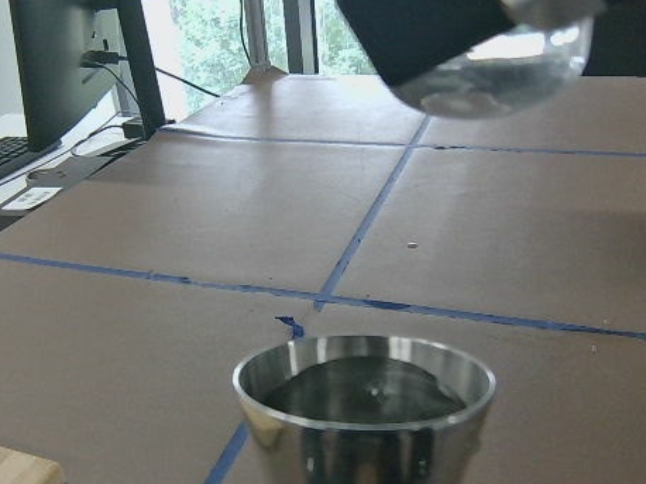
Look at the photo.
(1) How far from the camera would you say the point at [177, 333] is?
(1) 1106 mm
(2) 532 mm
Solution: 2
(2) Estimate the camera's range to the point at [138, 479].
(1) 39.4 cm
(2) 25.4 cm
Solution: 1
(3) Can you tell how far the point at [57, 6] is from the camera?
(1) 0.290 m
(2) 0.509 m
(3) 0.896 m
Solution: 3
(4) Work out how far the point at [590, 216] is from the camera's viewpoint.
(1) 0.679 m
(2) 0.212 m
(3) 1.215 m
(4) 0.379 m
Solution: 1
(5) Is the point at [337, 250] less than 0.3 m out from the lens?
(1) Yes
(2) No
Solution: 2
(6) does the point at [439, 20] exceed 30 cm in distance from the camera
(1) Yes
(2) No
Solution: 2
